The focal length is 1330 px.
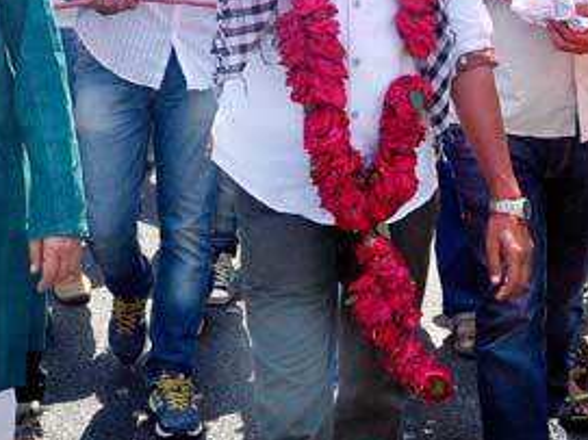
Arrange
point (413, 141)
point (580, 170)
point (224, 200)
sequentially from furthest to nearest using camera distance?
point (224, 200), point (580, 170), point (413, 141)

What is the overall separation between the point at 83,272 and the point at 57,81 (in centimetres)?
322

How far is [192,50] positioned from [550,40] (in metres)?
1.37

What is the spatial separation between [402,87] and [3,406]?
137cm

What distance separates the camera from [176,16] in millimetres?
4709

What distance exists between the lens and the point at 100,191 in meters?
4.83

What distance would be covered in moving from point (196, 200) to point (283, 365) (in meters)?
1.69

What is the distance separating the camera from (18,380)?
3498 millimetres

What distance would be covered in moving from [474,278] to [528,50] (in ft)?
2.32

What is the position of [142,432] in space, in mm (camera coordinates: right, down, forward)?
(-522, 732, 4681)

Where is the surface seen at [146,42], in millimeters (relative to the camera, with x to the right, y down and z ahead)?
(-520, -628, 4700)

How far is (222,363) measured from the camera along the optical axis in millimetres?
5298

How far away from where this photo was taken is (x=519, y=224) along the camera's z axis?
3356mm

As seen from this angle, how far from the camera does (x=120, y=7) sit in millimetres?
4596

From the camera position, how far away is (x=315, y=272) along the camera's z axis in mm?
3268

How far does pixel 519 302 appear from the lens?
380cm

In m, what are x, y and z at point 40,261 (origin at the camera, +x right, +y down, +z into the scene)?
(-0.63, 0.10, 3.33)

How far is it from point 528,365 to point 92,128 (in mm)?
1830

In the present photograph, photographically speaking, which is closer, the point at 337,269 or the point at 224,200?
the point at 337,269

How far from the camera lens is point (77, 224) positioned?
11.0 ft

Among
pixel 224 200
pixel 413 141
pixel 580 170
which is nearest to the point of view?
pixel 413 141

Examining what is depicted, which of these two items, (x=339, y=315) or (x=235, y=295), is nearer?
(x=339, y=315)

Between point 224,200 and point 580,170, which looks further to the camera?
point 224,200
